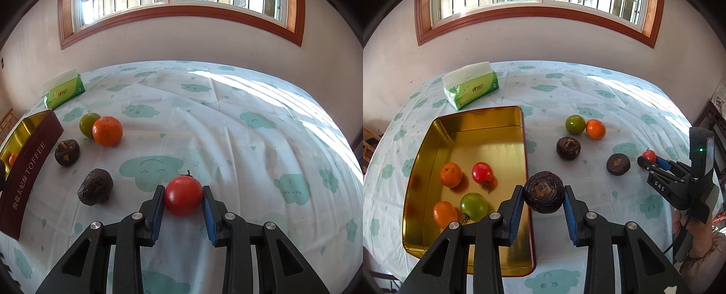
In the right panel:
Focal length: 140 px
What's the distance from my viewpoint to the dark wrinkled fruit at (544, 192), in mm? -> 109 mm
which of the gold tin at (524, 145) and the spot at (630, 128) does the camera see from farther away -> the spot at (630, 128)
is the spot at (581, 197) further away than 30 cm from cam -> no
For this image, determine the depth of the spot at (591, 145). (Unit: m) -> 0.243 m
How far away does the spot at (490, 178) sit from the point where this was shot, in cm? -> 18.1 cm
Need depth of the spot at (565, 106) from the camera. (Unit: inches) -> 12.1 in
